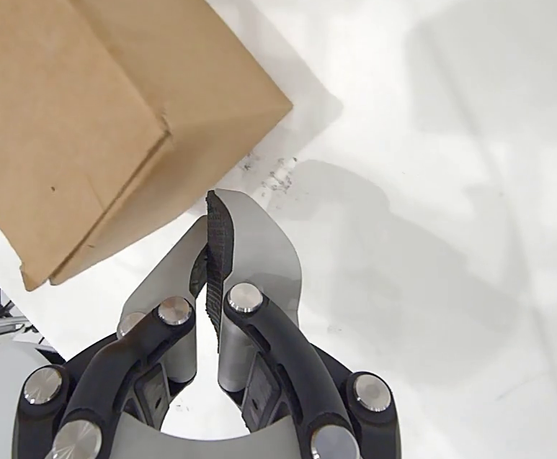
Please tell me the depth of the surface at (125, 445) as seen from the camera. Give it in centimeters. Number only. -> 5.8
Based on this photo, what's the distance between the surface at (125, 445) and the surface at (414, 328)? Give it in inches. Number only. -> 4.8
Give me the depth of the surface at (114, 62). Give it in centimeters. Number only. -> 7.0
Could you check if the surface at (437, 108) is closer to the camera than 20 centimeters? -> yes
